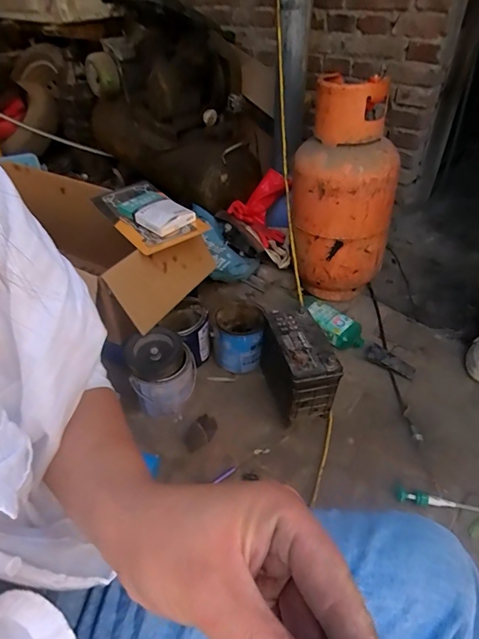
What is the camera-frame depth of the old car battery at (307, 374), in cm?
105.8
